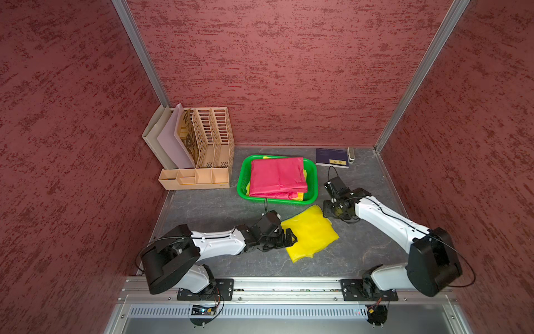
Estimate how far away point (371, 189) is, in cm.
104.8
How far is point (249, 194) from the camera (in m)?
0.943
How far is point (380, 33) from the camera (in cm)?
79.0
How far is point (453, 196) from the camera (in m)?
0.753
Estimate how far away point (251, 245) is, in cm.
62.1
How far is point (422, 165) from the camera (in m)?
0.912
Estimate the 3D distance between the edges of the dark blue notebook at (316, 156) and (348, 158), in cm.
18.5
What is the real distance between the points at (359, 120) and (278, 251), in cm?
81.4
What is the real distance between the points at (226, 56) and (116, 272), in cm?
93.1
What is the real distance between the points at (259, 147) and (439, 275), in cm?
100.0
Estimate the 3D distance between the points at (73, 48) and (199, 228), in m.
0.741
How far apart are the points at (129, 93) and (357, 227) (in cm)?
110.2
